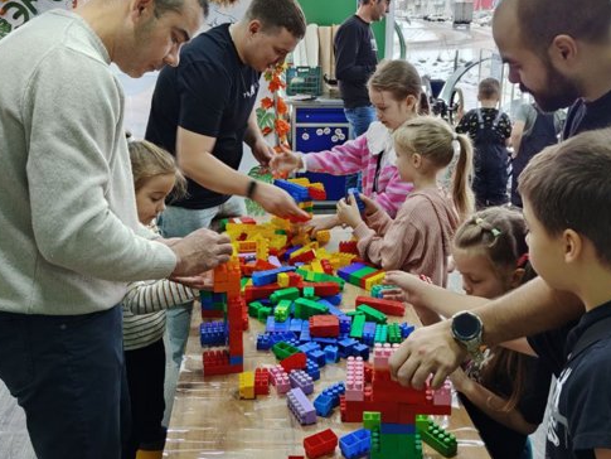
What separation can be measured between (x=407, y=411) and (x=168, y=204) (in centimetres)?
157

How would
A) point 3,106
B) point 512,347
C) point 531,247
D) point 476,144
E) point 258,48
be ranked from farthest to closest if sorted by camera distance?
point 476,144
point 258,48
point 512,347
point 3,106
point 531,247

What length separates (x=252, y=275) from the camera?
2107 mm

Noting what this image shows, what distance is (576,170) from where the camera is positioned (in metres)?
0.99

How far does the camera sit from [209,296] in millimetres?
1837

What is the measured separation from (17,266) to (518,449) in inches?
53.7

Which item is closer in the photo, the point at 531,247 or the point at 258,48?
the point at 531,247

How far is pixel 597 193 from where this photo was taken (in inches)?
38.2

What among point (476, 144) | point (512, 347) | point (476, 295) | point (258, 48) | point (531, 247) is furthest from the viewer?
point (476, 144)

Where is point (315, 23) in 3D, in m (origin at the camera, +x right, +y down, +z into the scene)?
(0.10, -2.03, 6.06)

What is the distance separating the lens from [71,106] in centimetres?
125

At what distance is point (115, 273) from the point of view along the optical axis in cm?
137

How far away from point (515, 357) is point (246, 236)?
47.0 inches

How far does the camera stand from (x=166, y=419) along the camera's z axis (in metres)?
2.74

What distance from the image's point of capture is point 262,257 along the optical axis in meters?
2.30

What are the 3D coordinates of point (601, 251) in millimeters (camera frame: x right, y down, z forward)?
(474, 35, 996)

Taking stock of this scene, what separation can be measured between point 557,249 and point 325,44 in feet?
17.4

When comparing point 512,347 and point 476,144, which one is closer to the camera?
point 512,347

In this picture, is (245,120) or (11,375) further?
(245,120)

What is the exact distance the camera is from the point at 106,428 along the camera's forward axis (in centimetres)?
151

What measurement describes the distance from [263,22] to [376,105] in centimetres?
77

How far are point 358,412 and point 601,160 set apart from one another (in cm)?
75

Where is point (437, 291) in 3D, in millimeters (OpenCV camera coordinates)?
(333, 156, 1579)
